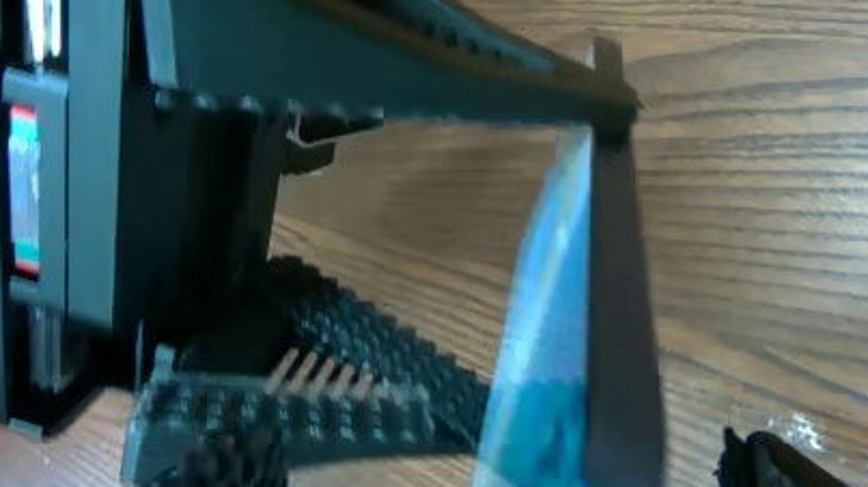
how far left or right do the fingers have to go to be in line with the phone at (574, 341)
Right by 0.007 metres
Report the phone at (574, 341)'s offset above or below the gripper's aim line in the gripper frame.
Up by 0.024 metres
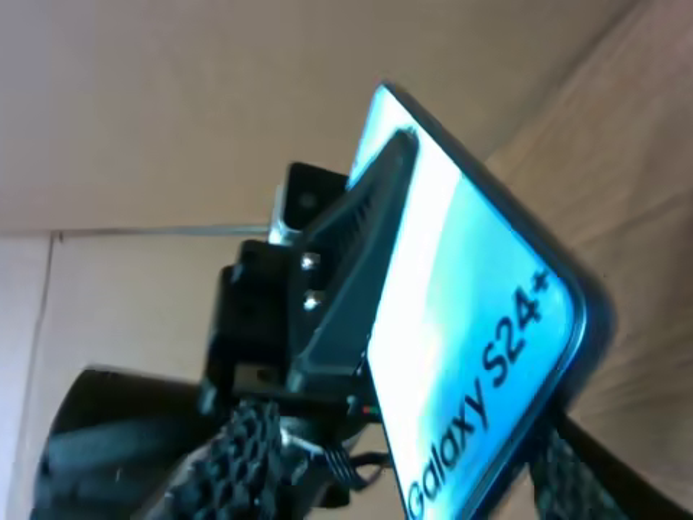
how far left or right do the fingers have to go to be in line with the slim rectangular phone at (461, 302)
Right by 0.011 metres
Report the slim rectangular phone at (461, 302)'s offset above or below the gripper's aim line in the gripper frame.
Up by 0.017 metres
